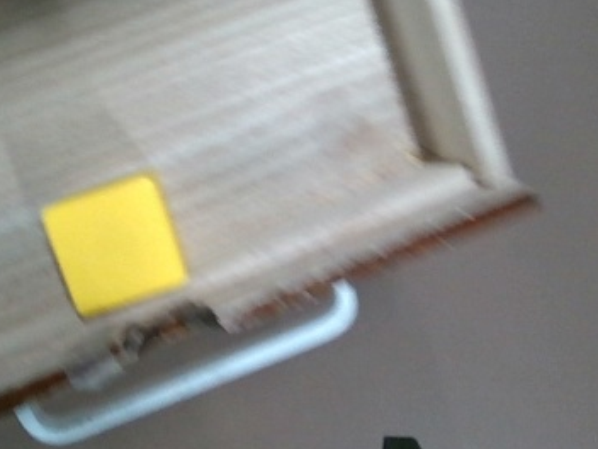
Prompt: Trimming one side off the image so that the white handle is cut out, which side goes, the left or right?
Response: left

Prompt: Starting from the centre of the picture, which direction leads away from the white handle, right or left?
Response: right

